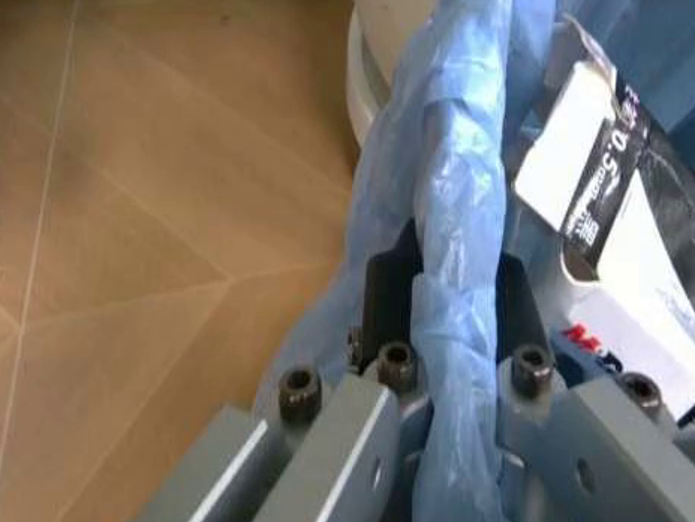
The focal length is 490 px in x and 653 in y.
- distance from the black-and-white wrapper at column 668, row 254 to pixel column 21, row 332 (inches)?
- Around 22.3 inches
- Which is closer: the black-and-white wrapper at column 668, row 254, pixel column 164, row 6?
- The black-and-white wrapper at column 668, row 254
- Calculate the distance from pixel column 164, row 6 to pixel column 72, row 116. (Unit: inches)
- Around 7.3 inches
- What's the 3D distance pixel column 255, row 3 to pixel column 135, row 2 (inches)?
- Around 6.8 inches
- How far does the camera sit from pixel column 175, row 71 (inches)?
- Around 26.4 inches
- Compute the depth of pixel column 116, row 371 in camera coordinates. (Unit: inches)
- Around 19.4 inches
- How far are pixel column 116, row 371 and pixel column 175, row 71 from each other (inches)?
- Around 12.7 inches
